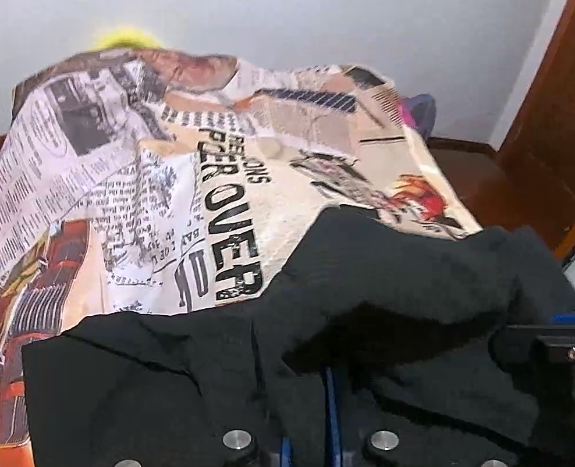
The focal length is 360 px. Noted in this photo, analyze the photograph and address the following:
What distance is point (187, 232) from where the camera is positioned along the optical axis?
1.101 ft

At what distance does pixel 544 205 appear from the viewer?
1705 millimetres

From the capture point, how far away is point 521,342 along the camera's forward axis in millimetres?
133

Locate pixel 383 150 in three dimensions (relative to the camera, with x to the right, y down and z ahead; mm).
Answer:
(177, -159, 649)

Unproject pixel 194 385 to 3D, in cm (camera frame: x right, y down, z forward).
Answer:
(-6.6, 10.3, 22.5)

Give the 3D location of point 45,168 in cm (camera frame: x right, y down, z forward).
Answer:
(-29.7, -8.9, 36.2)

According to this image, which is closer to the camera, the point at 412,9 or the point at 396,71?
the point at 412,9

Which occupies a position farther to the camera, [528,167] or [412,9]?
[528,167]

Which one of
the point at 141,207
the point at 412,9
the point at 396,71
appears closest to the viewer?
the point at 141,207

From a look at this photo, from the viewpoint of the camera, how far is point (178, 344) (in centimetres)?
23.3

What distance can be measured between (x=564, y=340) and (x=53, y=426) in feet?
1.07

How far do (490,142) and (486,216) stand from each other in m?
0.84

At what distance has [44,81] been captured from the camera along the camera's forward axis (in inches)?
16.81

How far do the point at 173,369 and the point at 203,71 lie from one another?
0.54 metres

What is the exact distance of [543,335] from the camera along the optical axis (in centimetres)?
12.3

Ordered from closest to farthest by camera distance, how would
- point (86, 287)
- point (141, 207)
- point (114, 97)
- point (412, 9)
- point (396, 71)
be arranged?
point (86, 287) → point (141, 207) → point (114, 97) → point (412, 9) → point (396, 71)

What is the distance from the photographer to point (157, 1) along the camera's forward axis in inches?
39.82

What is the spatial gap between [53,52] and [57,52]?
19 mm

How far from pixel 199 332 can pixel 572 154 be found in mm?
2116

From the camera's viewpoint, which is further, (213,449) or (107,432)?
(107,432)

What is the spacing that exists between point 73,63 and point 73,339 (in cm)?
47.4

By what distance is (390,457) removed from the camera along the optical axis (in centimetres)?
6.4

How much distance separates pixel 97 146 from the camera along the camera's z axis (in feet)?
1.34
